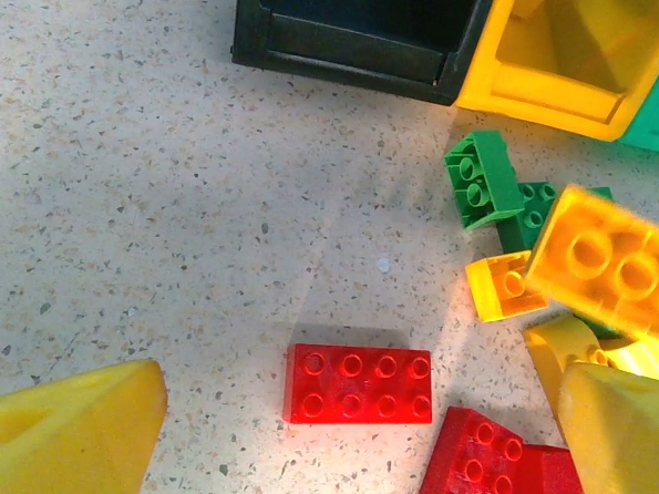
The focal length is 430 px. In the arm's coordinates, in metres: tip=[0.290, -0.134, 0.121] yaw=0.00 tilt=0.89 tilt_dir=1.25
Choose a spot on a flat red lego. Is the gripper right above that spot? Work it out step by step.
Flat red lego: pixel (358, 384)
Spot straight below the gripper: (271, 386)
Gap right in the image ≈ 0.033 m
Gap up in the image ≈ 0.001 m
Image right, in the arm's axes = (cos(yaw), sin(yaw)) = (cos(0.00), sin(0.00)) = (1.000, 0.000)
Image up, in the arm's axes = (-sin(yaw), cos(yaw)) = (0.000, 1.000)
Move = gap right · image right + gap up · image up = 0.033 · (1.000, 0.000) + 0.001 · (0.000, 1.000) = (0.033, 0.001) m
New position = tip + move = (0.290, -0.134) + (0.033, 0.001) = (0.323, -0.133) m
Distance to move = √(0.033² + 0.001²) = 0.033 m
Lined up (within 0.02 m)? 0.033 ≥ 0.02, so no
